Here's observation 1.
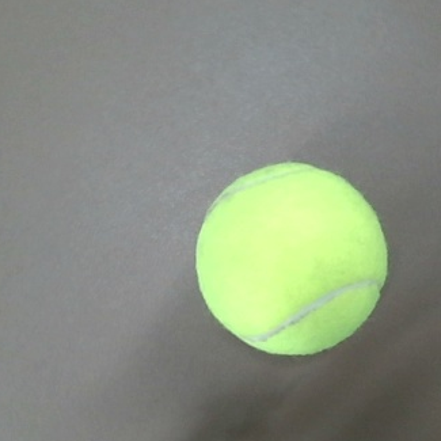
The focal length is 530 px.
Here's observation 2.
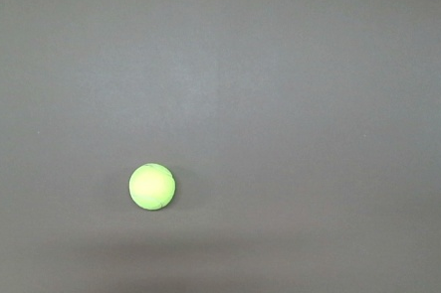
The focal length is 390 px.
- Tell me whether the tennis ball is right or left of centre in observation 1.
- right
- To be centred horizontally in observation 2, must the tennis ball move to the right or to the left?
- right
